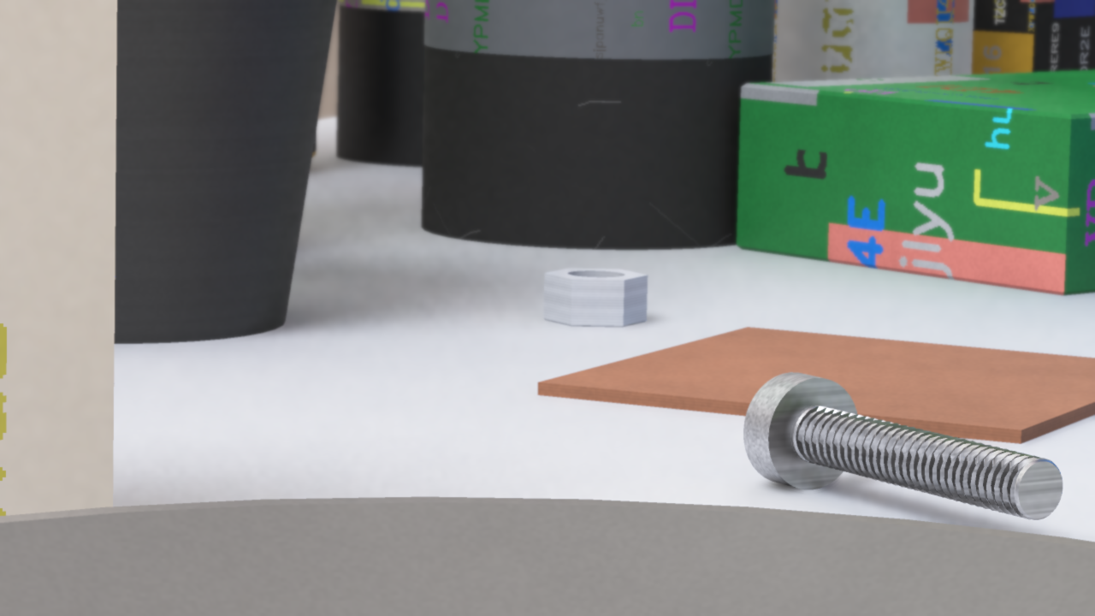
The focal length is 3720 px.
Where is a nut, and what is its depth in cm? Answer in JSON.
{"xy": [595, 297], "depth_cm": 65.7}
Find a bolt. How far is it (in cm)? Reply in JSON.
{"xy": [834, 441], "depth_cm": 48.9}
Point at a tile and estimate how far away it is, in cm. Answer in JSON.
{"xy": [867, 371], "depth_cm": 59.7}
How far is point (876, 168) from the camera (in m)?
0.753
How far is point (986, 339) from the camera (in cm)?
65.4
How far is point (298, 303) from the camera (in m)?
0.682
